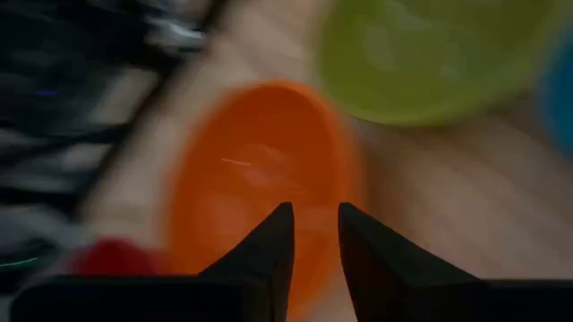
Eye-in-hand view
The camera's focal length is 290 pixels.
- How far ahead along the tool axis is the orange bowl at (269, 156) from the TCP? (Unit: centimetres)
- 21.5 centimetres.
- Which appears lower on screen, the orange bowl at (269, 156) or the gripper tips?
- The gripper tips.
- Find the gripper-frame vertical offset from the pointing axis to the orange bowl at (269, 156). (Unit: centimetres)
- 5.5 centimetres down.
